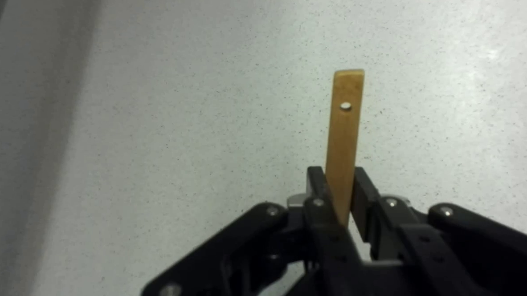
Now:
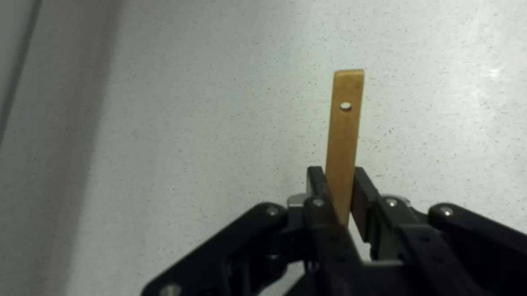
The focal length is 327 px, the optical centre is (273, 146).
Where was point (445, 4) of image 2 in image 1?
out of view
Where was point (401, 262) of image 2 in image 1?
on the gripper
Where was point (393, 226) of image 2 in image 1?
on the gripper
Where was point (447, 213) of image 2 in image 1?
on the gripper
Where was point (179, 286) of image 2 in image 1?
on the gripper
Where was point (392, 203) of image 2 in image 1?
on the gripper
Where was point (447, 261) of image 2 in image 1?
on the gripper
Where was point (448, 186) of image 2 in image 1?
[437, 170]
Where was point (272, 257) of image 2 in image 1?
on the gripper
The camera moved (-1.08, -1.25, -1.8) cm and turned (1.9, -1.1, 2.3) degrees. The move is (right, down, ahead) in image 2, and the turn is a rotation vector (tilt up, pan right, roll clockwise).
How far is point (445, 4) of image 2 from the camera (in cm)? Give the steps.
Match in image 1: out of view, so can't triangulate
Depth by eye ≈ 37.6 cm
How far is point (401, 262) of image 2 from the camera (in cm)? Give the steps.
Match in image 1: it moves with the camera, so can't triangulate
Depth by eye ≈ 9.7 cm
